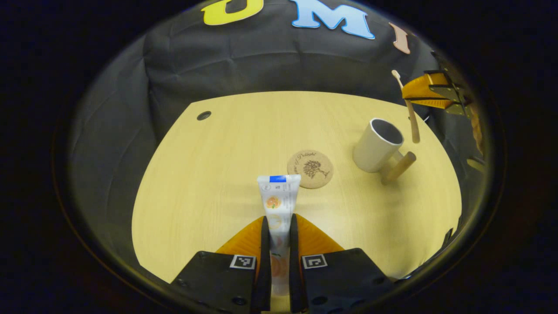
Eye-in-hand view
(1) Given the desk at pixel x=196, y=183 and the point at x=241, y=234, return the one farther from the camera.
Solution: the desk at pixel x=196, y=183
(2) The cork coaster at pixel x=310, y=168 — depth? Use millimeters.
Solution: 292 mm
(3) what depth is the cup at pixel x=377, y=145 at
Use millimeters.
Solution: 218 mm
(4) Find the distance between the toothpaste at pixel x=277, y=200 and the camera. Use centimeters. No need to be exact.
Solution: 12 cm
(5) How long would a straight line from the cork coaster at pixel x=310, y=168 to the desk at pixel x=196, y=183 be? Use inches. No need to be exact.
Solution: 10 in
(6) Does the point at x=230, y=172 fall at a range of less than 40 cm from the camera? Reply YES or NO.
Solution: YES
